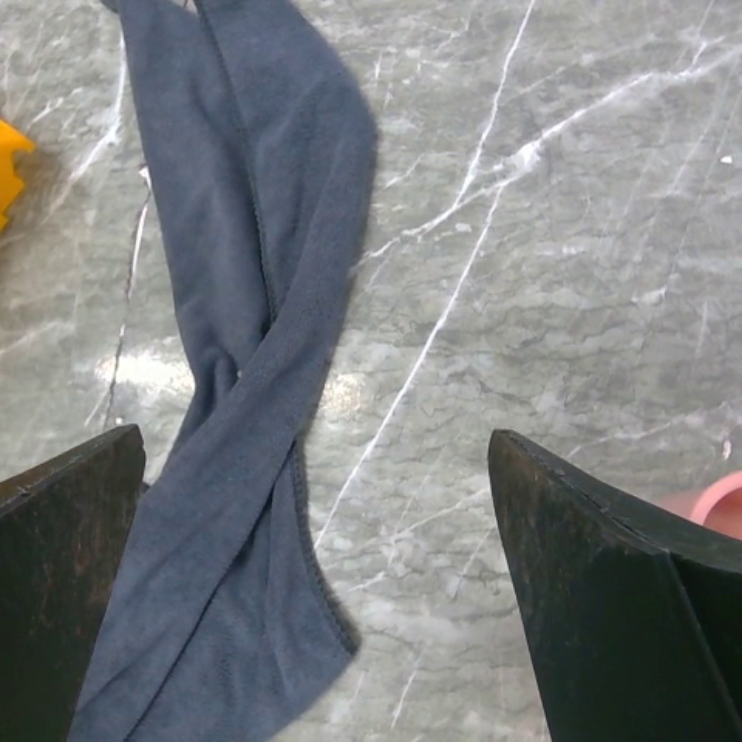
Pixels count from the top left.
Q1. how much further does the gripper need to advance to be level with the grey-blue cloth at <223, 637>
A1. 0.013 m

Q2. teleop check: sideways distance from claw to the grey-blue cloth at <223, 637>?
A2. Left 0.052 m

